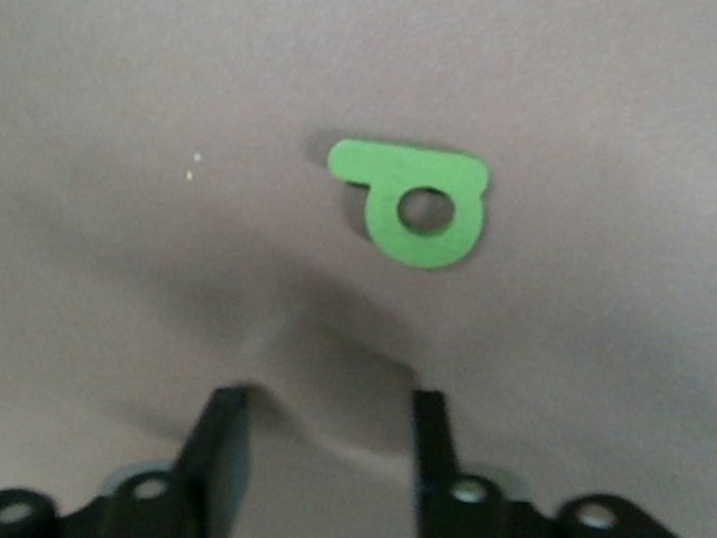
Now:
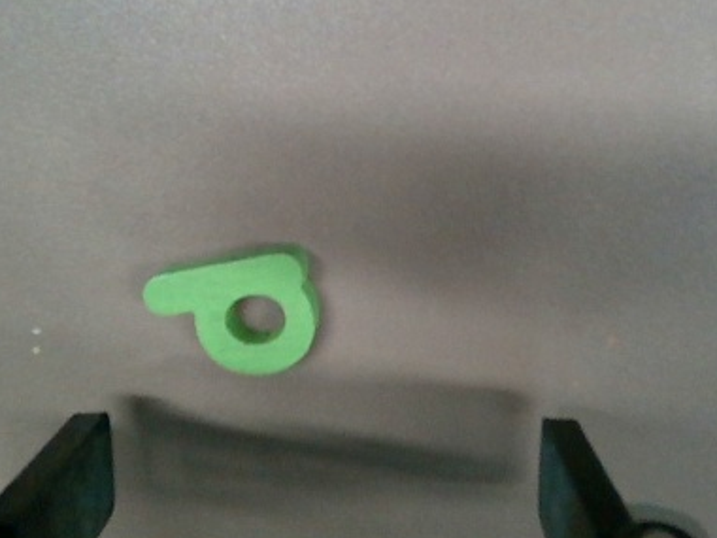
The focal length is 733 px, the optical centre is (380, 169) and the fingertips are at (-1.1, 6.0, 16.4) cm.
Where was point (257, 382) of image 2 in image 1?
[405, 272]
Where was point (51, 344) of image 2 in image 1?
[209, 174]
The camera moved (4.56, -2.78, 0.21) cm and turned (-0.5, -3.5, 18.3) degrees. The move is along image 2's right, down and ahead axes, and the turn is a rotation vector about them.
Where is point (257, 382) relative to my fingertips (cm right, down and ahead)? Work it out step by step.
Match in image 1: (405, 272)
Lens distortion: small
With the camera's turn undone = (405, 272) rotated by (0.5, 3.5, -18.3) degrees = (479, 246)
Parallax in x = 479 - 257 = 222 px
Pixels from centre = 479 - 380 = 99 px
Depth = (focal length * move right - pixels from centre * move ahead) / parallax = (733 * 4.56 - 99 * 0.21) / 222 = (3342.48 - 20.79) / 222 = 3321.69 / 222 = 15.0 cm
Right of the camera = (x - centre x) * depth / focal length = (257 - 380) * 15.0 / 733 = -2.5 cm
Down from the camera = (y - centre y) * depth / focal length = (382 - 169) * 15.0 / 733 = 4.4 cm
From the fingertips = (right, down, depth) - fingertips = (-2.5, 4.4, 15.0) - (-1.1, 6.0, 16.4) = (-1.4, -1.6, -1.4) cm
Between the fingers? maybe
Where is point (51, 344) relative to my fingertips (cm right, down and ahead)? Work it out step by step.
Match in image 1: (209, 174)
Lens distortion: small
With the camera's turn undone = (209, 174) rotated by (0.5, 3.5, -18.3) degrees = (264, 213)
Parallax in x = 264 - 51 = 213 px
Pixels from centre = 264 - 380 = -116 px
Depth = (focal length * move right - pixels from centre * move ahead) / parallax = (733 * 4.56 - (-116) * 0.21) / 213 = (3342.48 - (-24.36)) / 213 = 3366.84 / 213 = 15.8 cm
Right of the camera = (x - centre x) * depth / focal length = (51 - 380) * 15.8 / 733 = -7.1 cm
Down from the camera = (y - centre y) * depth / focal length = (344 - 169) * 15.8 / 733 = 3.8 cm
From the fingertips = (right, down, depth) - fingertips = (-7.1, 3.8, 15.8) - (-1.1, 6.0, 16.4) = (-6.0, -2.2, -0.6) cm
Between the fingers? no
